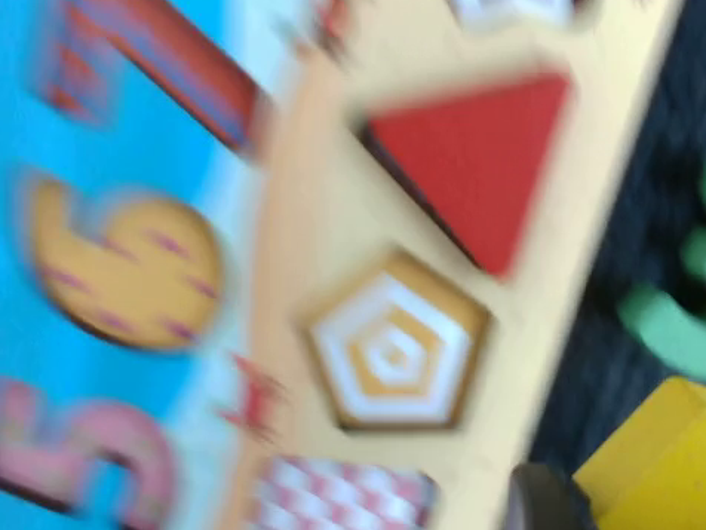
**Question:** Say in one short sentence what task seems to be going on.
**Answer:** A gripper seems to be working on a wooden puzzle board, probably placing or picking up its pieces.

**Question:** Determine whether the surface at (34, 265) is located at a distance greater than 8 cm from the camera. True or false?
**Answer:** true

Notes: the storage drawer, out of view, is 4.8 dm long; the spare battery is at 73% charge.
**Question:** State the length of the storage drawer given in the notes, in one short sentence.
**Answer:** The storage drawer is 4.8 dm long.

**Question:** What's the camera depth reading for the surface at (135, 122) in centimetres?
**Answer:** 15.9

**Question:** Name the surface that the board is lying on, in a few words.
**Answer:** A dark, textured surface

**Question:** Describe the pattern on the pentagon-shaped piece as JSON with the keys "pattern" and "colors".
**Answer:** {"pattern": "concentric pentagons", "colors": ["orange-brown", "white"]}

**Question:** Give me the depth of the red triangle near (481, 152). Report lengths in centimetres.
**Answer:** 15.4

